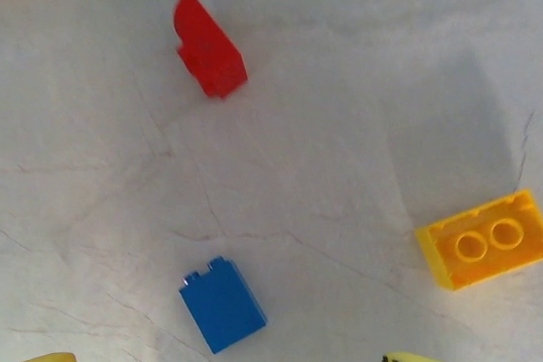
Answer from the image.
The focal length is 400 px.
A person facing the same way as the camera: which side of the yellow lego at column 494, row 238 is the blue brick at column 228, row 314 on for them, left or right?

Left

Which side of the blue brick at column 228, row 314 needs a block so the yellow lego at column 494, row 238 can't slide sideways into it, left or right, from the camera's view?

Right

